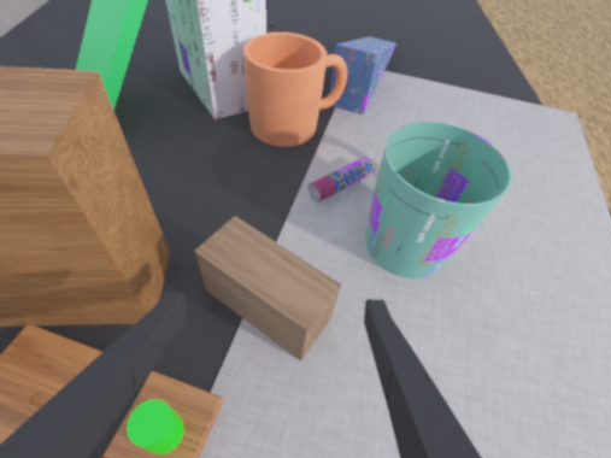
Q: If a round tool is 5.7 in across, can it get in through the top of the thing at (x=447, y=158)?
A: nope
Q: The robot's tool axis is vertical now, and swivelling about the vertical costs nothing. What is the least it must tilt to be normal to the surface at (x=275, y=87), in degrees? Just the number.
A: 89
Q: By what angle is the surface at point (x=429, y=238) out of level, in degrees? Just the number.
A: 86
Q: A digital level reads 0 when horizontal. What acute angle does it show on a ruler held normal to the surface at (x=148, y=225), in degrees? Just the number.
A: 0
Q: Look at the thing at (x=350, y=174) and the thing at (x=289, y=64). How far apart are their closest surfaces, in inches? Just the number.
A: 2.3
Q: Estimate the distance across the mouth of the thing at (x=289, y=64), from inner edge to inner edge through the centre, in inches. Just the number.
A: 2.6
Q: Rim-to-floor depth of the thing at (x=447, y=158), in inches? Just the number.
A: 3.5
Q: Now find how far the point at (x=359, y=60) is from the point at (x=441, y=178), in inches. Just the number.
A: 6.5
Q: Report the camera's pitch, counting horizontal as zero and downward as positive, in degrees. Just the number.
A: 51
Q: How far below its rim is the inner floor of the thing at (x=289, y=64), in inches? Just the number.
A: 2.9
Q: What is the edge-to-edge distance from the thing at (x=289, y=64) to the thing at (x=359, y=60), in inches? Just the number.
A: 0.5
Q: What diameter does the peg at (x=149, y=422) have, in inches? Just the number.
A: 0.8
